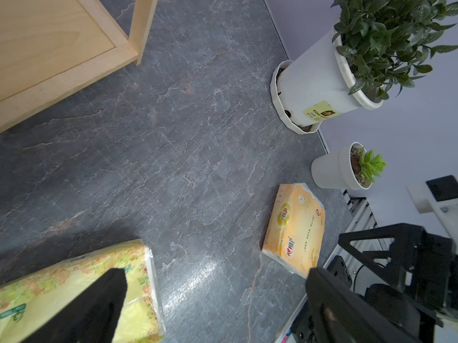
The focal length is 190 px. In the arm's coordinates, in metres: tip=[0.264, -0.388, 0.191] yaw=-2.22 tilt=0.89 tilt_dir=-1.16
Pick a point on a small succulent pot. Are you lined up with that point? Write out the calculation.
Small succulent pot: at (352, 168)
Spot straight below the gripper: (148, 250)
Offset right in the picture ≈ 0.365 m
Offset up in the picture ≈ 0.125 m
Picture right, in the arm's axes = (cos(yaw), sin(yaw)) = (cos(-2.22), sin(-2.22)) = (-0.605, -0.797)
Picture up, in the arm's axes = (-sin(yaw), cos(yaw)) = (0.797, -0.605)
Move = offset right × picture right + offset up × picture up = 0.365 × (-0.605, -0.797) + 0.125 × (0.797, -0.605) = (-0.121, -0.367) m
Goal = tip + move = (0.264, -0.388) + (-0.121, -0.367) = (0.143, -0.755) m
Length of the move = √((-0.121)² + (-0.367)²) = 0.386 m
Lined up (within 0.02 m)? 0.386 ≥ 0.02, so no
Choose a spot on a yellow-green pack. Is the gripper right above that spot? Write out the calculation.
Yellow-green pack: at (60, 293)
Spot straight below the gripper: (148, 250)
Offset right in the picture ≈ -0.069 m
Offset up in the picture ≈ -0.028 m
Picture right, in the arm's axes = (cos(yaw), sin(yaw)) = (cos(-2.22), sin(-2.22)) = (-0.605, -0.797)
Picture up, in the arm's axes = (-sin(yaw), cos(yaw)) = (0.797, -0.605)
Move = offset right × picture right + offset up × picture up = -0.069 × (-0.605, -0.797) + (-0.028) × (0.797, -0.605) = (0.019, 0.072) m
Goal = tip + move = (0.264, -0.388) + (0.019, 0.072) = (0.283, -0.316) m
Length of the move = √(0.019² + 0.072²) = 0.074 m
Lined up (within 0.02 m)? 0.074 ≥ 0.02, so no
